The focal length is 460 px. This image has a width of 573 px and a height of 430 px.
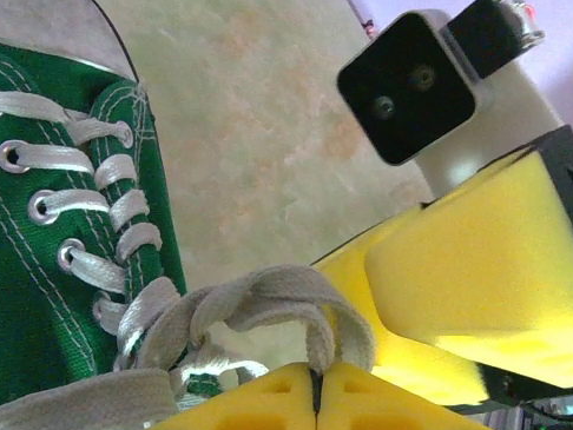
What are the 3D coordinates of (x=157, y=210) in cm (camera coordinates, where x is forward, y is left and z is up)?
(16.3, 4.5, 0.2)

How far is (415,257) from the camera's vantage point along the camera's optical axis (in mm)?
80

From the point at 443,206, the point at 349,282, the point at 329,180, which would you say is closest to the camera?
the point at 443,206

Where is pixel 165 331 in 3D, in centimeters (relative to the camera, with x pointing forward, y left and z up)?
(9.9, 2.5, -2.5)

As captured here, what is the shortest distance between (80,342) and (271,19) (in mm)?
360

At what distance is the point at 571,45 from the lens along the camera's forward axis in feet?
1.929

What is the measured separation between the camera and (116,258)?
124mm

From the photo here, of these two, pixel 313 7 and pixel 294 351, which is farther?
pixel 313 7

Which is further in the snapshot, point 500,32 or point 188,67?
point 188,67

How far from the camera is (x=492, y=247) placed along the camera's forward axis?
0.255ft

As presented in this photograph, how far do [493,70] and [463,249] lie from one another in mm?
88

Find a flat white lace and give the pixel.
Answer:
[271,290]

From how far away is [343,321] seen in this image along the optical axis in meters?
0.088

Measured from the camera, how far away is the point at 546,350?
0.265 feet

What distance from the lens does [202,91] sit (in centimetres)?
27.9

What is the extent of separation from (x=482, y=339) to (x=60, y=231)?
10.9cm

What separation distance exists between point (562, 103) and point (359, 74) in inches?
22.61

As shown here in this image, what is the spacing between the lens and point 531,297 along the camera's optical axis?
0.075 metres
